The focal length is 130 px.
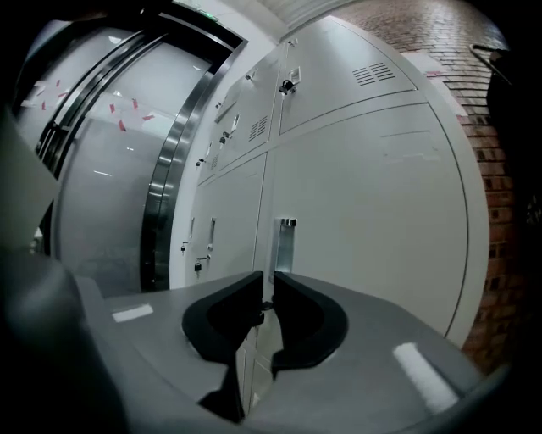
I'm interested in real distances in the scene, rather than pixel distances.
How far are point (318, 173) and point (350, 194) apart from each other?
58mm

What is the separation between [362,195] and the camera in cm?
13.6

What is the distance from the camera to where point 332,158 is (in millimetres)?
169

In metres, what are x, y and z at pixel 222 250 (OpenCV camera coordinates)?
(-0.141, 0.106, 0.349)

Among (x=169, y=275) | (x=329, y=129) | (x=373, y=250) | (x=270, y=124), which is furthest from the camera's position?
(x=169, y=275)

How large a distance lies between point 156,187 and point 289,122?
2.724 feet

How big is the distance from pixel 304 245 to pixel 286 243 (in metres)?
0.032

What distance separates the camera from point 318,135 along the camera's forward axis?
0.626ft

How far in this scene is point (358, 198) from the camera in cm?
13.8

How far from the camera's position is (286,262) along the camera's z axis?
194 mm

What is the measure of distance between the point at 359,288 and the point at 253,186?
0.888 feet

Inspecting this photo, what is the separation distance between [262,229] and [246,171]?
0.171 meters

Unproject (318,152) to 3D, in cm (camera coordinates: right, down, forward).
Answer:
(7.5, -9.9, 18.7)

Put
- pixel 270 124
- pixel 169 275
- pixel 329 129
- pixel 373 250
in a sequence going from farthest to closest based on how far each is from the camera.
pixel 169 275, pixel 270 124, pixel 329 129, pixel 373 250

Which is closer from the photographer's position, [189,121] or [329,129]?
[329,129]

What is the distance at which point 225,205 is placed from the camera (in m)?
0.378

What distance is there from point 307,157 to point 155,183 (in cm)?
88.3

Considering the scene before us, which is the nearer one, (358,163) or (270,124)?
(358,163)

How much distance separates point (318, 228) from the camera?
0.556 feet

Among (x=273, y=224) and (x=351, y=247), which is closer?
(x=351, y=247)

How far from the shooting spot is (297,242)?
7.38 inches

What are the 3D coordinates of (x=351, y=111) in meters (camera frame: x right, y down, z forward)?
(0.129, -0.165, 0.153)

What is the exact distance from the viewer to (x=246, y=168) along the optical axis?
33.1 cm
